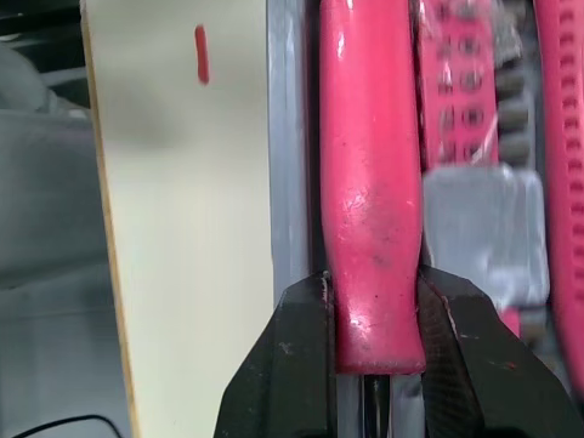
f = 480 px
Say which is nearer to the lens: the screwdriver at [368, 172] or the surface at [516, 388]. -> surface at [516, 388]
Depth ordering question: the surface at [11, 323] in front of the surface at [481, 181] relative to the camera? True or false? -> false
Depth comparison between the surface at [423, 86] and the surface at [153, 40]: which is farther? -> surface at [153, 40]
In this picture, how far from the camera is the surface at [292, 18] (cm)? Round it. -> 11
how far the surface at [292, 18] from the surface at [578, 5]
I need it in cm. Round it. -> 6
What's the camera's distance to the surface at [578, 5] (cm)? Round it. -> 10
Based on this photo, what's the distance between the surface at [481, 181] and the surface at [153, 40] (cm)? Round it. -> 10
